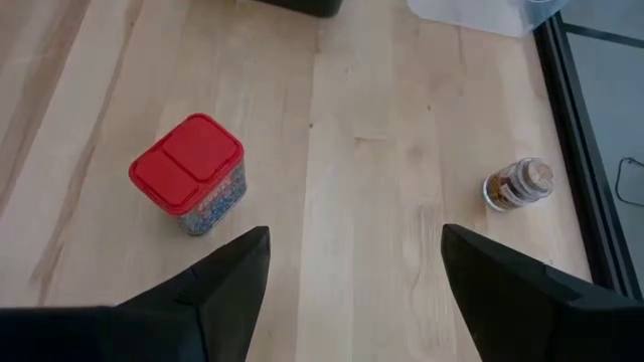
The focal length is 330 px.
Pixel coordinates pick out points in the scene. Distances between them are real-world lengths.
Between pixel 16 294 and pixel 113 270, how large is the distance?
63mm

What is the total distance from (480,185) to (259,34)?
0.289 m

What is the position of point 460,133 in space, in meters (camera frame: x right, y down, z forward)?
(0.153, -0.055, 0.361)

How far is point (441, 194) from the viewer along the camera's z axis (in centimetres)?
33.0

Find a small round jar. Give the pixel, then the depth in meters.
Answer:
(518, 185), 0.297 meters

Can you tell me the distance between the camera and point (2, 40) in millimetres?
297

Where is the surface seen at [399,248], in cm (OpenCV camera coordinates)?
(7.1, 6.1, 30.2)

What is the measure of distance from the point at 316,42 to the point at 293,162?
0.151 meters

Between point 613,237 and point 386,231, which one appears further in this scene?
point 613,237

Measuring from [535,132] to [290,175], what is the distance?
0.979 feet

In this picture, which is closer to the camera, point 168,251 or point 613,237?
point 168,251

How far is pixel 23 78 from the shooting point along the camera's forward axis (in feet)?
0.947

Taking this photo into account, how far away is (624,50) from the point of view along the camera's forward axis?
6.128ft

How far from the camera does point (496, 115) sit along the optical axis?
38.1cm

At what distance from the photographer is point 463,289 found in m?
0.090

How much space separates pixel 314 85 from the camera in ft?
1.134

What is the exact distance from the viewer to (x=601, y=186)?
13.86 inches

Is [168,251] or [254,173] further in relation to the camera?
[254,173]
